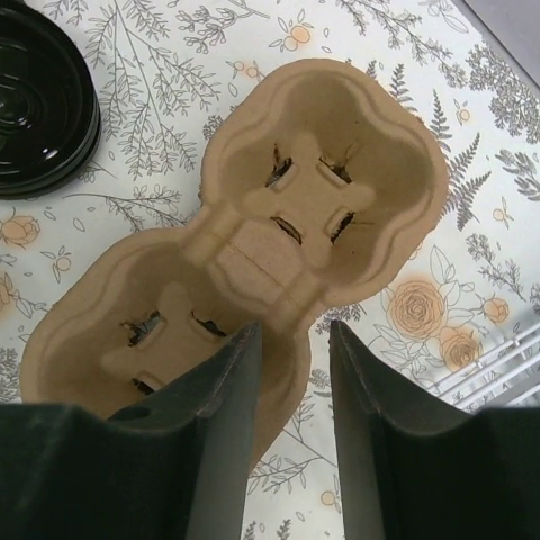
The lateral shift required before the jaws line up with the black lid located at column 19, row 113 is 5.5 in to the left.
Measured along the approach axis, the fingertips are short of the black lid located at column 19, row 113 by 4.9 in.
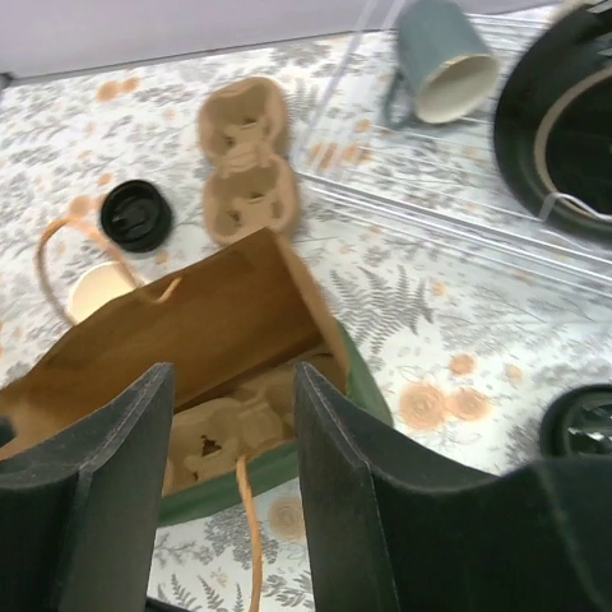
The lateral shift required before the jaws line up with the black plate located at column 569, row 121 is 10.2 in to the right.
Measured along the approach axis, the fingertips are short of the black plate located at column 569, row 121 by 11.1 in.
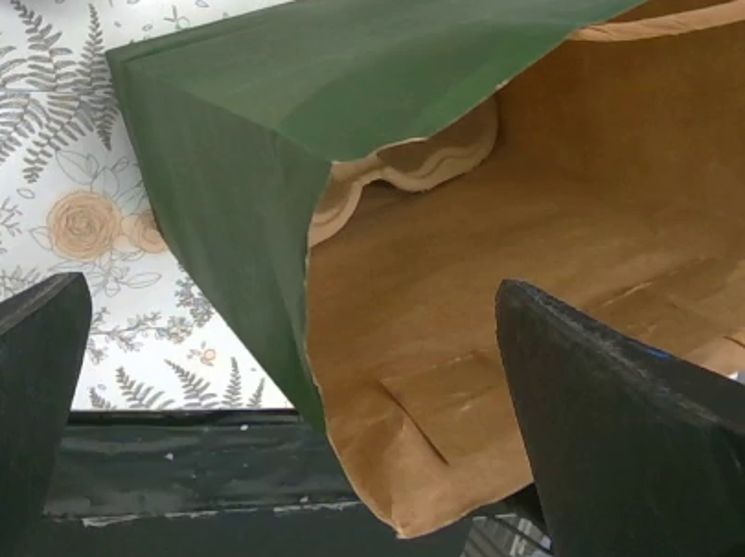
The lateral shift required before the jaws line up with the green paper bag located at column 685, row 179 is 6.9 in to the right.
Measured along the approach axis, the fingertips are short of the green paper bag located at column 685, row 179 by 5.3 in.
